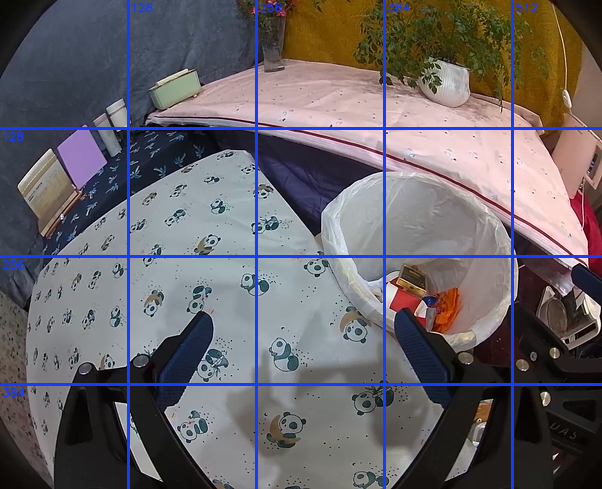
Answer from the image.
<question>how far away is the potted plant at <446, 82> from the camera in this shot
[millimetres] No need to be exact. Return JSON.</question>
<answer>{"estimate_mm": 416}</answer>
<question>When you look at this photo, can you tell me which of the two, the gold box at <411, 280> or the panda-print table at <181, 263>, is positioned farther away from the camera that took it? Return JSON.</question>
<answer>{"estimate": "gold box"}</answer>
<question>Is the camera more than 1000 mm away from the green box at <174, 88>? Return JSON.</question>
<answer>{"estimate": false}</answer>
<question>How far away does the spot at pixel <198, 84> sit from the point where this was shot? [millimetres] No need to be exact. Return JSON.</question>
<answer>{"estimate_mm": 671}</answer>
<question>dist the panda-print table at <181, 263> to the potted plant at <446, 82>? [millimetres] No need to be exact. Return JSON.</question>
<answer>{"estimate_mm": 722}</answer>
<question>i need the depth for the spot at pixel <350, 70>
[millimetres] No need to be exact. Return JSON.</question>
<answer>{"estimate_mm": 739}</answer>
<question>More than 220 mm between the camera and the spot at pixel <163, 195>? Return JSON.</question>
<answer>{"estimate": true}</answer>
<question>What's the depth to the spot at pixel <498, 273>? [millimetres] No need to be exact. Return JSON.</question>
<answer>{"estimate_mm": 220}</answer>
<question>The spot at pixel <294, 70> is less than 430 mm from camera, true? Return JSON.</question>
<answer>{"estimate": false}</answer>
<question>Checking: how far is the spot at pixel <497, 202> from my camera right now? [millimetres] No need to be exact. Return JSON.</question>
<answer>{"estimate_mm": 245}</answer>
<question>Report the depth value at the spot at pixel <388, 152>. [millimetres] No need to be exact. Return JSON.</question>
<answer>{"estimate_mm": 323}</answer>
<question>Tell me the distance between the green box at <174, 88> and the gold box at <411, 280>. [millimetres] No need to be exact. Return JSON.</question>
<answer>{"estimate_mm": 950}</answer>
